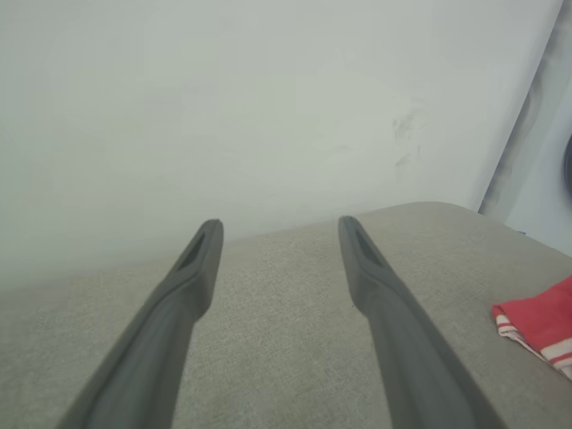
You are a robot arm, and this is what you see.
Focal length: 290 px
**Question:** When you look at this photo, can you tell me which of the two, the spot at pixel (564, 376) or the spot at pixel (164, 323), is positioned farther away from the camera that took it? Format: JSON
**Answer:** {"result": "spot at pixel (564, 376)"}

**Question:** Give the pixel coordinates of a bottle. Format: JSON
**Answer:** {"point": null}

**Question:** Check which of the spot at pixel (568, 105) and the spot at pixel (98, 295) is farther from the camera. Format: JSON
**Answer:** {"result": "spot at pixel (568, 105)"}

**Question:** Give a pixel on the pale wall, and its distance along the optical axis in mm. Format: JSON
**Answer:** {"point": [183, 107], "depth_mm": 434}

